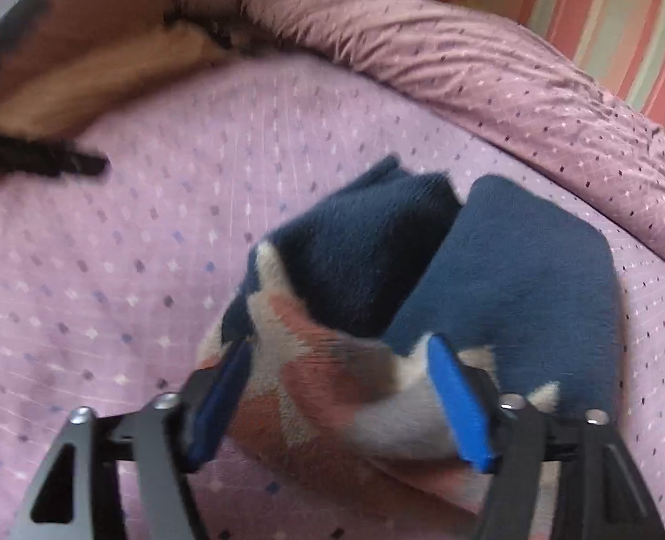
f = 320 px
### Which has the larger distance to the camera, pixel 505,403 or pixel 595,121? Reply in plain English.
My answer is pixel 595,121.

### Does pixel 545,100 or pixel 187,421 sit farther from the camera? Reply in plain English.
Pixel 545,100 is the farther one.

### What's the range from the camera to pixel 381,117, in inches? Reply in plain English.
Its depth is about 17.7 inches.

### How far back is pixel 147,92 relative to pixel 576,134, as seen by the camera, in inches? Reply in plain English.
Roughly 4.6 inches.

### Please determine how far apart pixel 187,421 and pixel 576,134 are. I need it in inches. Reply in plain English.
It comes to 23.2 inches.

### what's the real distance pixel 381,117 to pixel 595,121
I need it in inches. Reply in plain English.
I get 15.8 inches.

